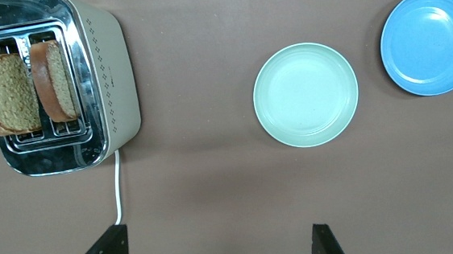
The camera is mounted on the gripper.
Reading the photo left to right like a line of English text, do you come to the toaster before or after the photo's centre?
before
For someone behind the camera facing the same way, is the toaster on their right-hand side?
no
